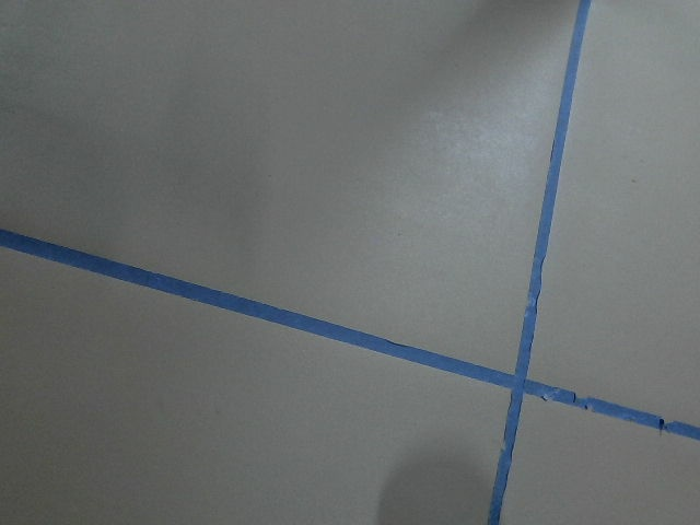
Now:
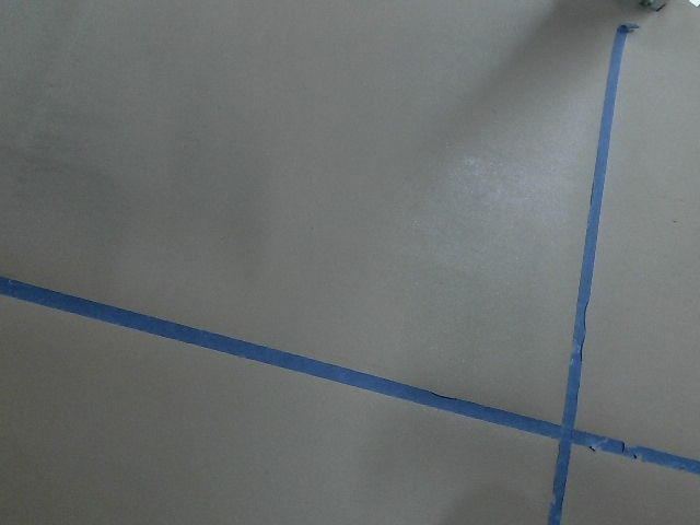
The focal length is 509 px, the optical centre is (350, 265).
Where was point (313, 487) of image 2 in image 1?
[266, 429]
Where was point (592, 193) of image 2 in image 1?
[552, 150]
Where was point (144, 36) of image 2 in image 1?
out of view
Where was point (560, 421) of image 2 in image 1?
[513, 371]
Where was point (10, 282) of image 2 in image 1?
out of view
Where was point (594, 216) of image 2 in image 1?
[554, 173]
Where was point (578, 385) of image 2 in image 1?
[531, 337]
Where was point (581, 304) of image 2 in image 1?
[537, 259]
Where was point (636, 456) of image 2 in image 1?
[586, 407]
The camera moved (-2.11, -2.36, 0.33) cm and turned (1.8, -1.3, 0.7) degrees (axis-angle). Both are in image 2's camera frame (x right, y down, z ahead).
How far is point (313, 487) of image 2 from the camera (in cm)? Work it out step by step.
Match in image 1: (266, 429)
Lens distortion: small
Without the rotation = (266, 429) rotated by (-1.8, 1.3, -0.7) degrees = (279, 447)
Disparity in y = 447 - 487 = -40 px
Pixels from centre = 447 - 265 = 182 px
Depth = (focal length * move down - pixels from centre * move ahead) / disparity = (509 * (-2.36) - 182 * 0.33) / (-40) = (-1201.24 - 60.06) / (-40) = -1261.3 / (-40) = 31.5 cm
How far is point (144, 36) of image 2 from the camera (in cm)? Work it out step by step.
Match in image 1: out of view, so can't triangulate
Depth by eye ≈ 34.4 cm
